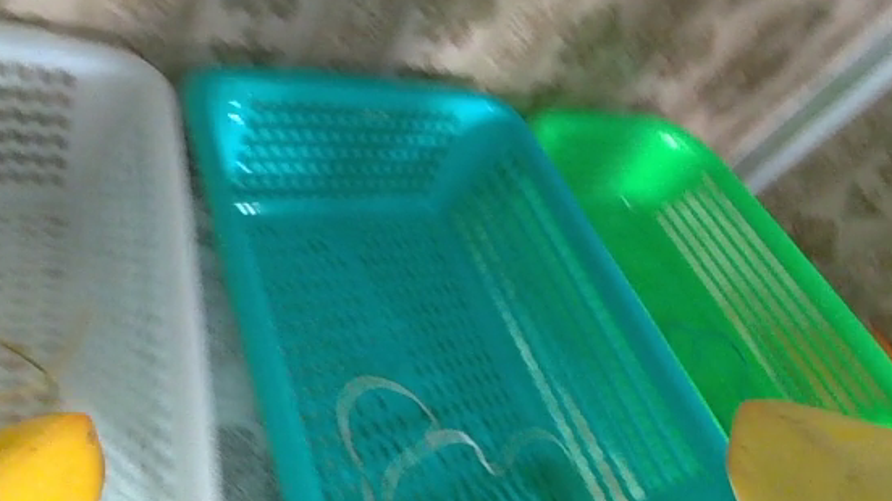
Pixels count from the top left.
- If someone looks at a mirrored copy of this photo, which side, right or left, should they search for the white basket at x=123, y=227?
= right
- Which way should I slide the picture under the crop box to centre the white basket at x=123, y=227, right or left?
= right
